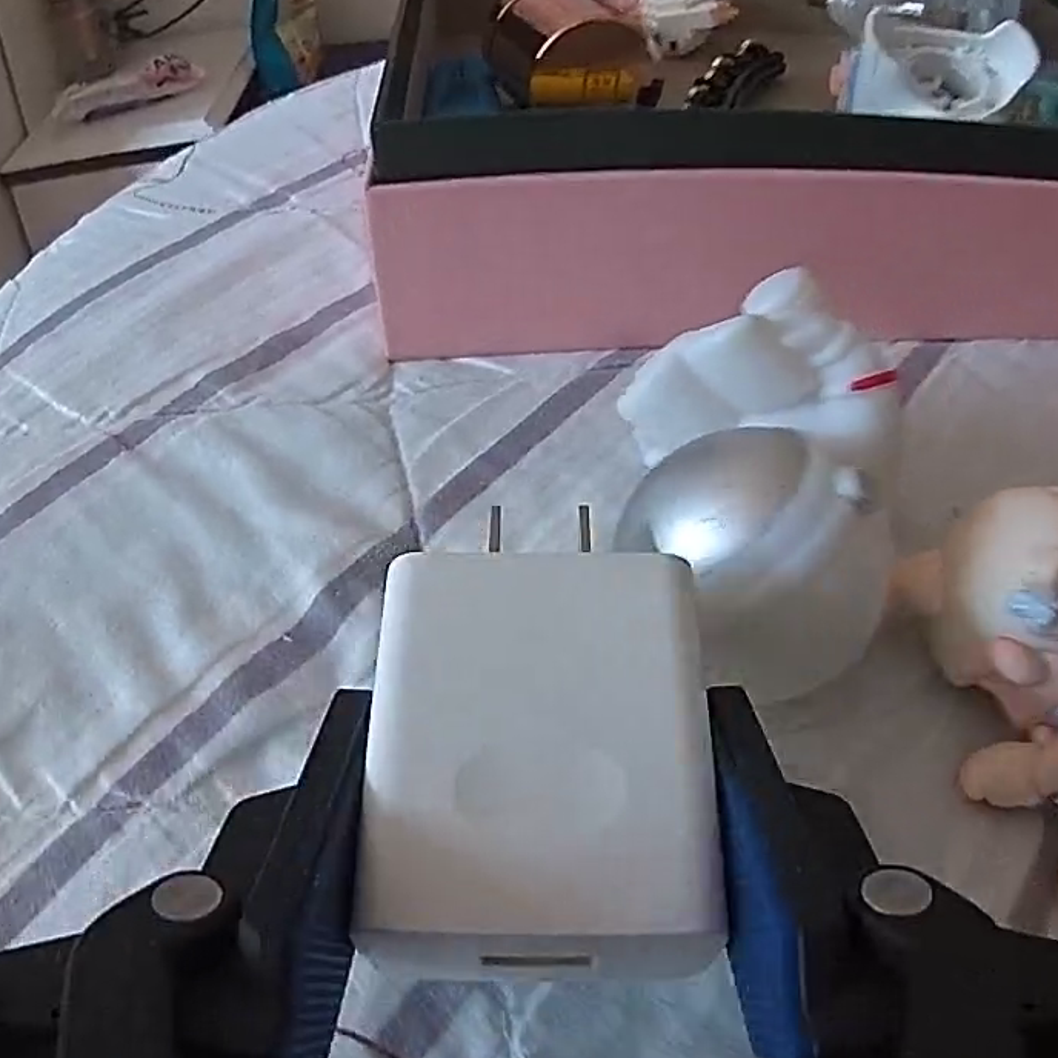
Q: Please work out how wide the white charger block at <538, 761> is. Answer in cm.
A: 3.7cm.
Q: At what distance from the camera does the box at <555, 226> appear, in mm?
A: 199mm.
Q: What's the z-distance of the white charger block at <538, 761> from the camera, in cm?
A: 9.8cm.
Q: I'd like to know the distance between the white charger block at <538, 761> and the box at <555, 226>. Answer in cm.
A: 13.1cm.
